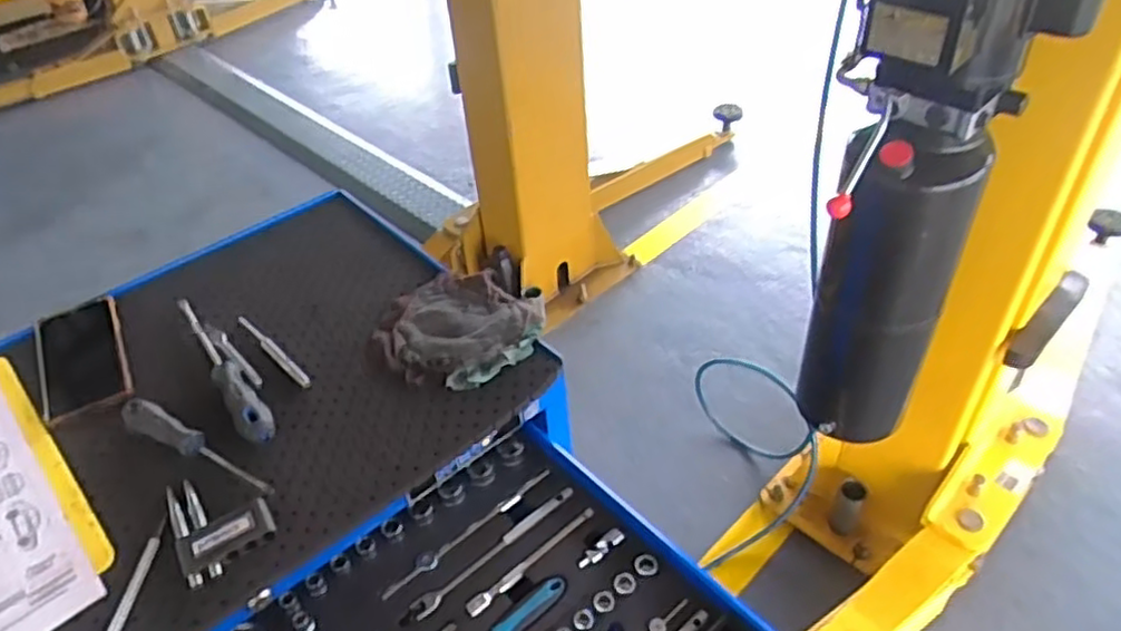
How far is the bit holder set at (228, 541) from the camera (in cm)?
64.2
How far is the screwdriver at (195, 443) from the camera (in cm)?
69.6
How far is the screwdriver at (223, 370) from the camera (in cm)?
77.1
